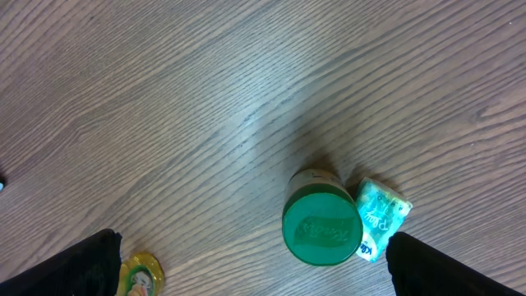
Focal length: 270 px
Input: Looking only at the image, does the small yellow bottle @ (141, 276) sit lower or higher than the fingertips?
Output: lower
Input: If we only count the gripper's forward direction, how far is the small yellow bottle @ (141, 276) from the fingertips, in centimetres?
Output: 14.7 centimetres
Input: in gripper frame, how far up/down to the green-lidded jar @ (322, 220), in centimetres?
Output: down 7.1 centimetres
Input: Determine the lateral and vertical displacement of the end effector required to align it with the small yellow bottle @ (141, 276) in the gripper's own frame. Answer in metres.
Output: left 0.141 metres, down 0.197 metres
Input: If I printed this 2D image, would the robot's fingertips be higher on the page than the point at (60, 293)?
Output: yes
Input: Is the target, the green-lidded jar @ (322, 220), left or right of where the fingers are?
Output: right
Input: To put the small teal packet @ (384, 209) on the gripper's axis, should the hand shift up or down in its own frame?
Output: down
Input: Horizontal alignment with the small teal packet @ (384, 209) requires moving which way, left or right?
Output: right
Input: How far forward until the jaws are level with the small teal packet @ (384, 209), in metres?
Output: 0.144 metres
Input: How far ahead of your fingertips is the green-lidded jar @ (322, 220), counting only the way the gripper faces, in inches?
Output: 3.9 inches
